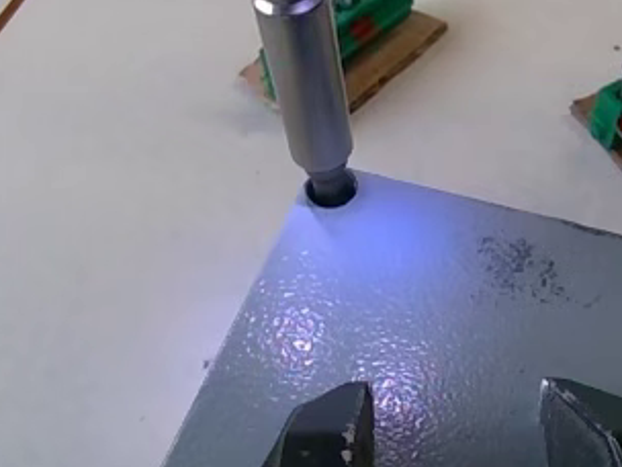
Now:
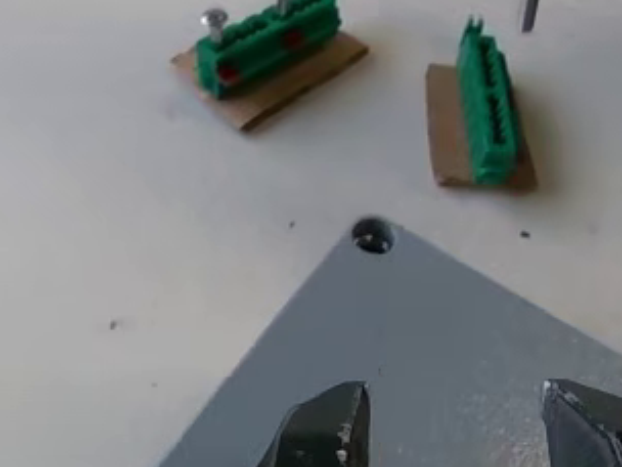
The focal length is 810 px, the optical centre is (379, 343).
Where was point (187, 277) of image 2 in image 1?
hidden
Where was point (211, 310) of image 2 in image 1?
hidden
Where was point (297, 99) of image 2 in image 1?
[376, 93]
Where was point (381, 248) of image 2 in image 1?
moved
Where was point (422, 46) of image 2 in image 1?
[508, 13]
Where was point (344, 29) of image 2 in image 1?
[417, 8]
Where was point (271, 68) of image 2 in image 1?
[343, 64]
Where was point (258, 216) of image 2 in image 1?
hidden
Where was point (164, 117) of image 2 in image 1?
[237, 135]
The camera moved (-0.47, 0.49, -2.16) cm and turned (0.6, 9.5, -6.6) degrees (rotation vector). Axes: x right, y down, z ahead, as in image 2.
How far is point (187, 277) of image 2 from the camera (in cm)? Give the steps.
In image 1: hidden, so can't triangulate
Depth by eye ≈ 19.1 cm
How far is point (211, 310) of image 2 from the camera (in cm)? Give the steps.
In image 1: hidden, so can't triangulate
Depth by eye ≈ 18.7 cm
